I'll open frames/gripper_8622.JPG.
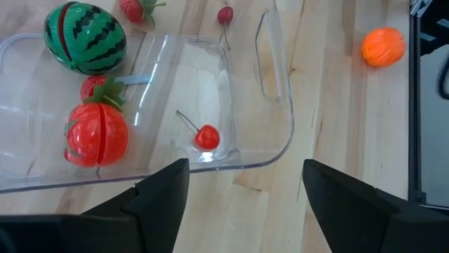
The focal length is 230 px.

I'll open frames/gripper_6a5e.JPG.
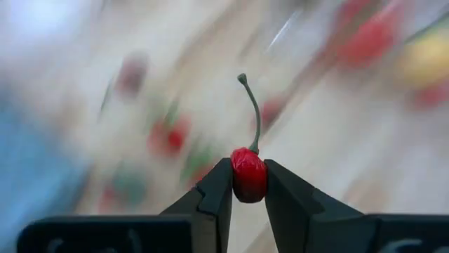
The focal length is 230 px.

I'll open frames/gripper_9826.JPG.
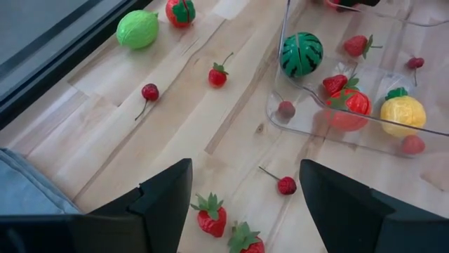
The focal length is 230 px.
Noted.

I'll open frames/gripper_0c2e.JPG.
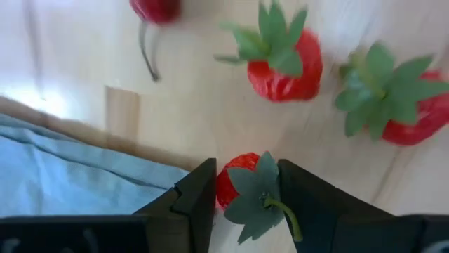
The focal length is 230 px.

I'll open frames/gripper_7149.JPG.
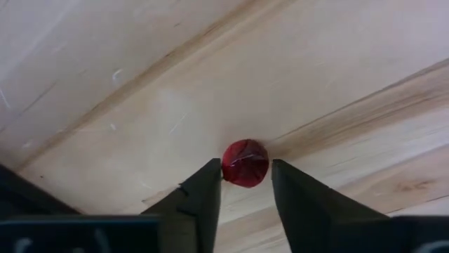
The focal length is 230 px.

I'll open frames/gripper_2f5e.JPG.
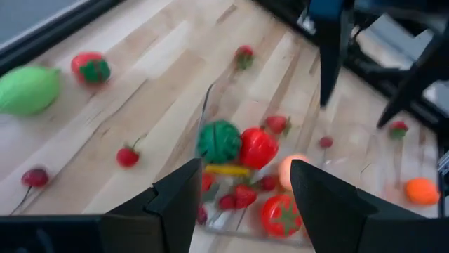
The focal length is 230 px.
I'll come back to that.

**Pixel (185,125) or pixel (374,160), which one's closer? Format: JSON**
{"answer": "pixel (185,125)"}

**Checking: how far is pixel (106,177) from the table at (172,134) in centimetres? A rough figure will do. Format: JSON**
{"answer_cm": 10}

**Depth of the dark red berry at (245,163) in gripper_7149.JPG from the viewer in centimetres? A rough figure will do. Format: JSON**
{"answer_cm": 10}

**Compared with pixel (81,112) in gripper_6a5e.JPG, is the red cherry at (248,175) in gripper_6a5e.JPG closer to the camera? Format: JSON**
{"answer": true}

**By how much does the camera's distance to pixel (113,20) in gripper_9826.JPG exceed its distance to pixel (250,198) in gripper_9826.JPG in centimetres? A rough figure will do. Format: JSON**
{"answer_cm": 8}

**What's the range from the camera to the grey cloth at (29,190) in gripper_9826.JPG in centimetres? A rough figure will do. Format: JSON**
{"answer_cm": 24}

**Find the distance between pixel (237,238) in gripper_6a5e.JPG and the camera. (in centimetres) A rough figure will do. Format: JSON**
{"answer_cm": 20}

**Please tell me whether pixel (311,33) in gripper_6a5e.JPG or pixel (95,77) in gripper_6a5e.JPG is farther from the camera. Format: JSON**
{"answer": "pixel (311,33) in gripper_6a5e.JPG"}

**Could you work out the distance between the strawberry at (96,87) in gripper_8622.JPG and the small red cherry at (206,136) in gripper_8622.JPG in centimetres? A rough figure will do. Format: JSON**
{"answer_cm": 11}

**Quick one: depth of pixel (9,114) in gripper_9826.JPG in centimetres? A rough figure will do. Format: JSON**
{"answer_cm": 28}

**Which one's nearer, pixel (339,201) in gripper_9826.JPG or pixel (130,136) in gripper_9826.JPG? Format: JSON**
{"answer": "pixel (339,201) in gripper_9826.JPG"}

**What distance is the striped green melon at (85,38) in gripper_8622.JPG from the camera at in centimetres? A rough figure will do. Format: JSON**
{"answer_cm": 18}

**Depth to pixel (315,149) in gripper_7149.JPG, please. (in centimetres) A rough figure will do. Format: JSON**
{"answer_cm": 11}

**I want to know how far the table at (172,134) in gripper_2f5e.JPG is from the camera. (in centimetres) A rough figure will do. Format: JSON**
{"answer_cm": 33}

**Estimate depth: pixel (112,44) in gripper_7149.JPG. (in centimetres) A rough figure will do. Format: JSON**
{"answer_cm": 8}

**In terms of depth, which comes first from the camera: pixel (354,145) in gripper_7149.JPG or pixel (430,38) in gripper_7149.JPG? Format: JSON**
{"answer": "pixel (430,38) in gripper_7149.JPG"}

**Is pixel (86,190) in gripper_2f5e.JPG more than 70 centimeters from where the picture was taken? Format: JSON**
{"answer": false}

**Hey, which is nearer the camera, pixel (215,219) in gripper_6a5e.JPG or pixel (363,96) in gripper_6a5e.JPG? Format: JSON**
{"answer": "pixel (215,219) in gripper_6a5e.JPG"}

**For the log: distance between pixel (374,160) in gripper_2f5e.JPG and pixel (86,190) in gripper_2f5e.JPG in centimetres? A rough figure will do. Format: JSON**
{"answer_cm": 50}

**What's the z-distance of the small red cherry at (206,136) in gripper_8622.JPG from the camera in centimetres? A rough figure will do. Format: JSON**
{"answer_cm": 22}

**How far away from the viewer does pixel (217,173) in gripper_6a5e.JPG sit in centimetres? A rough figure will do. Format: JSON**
{"answer_cm": 9}

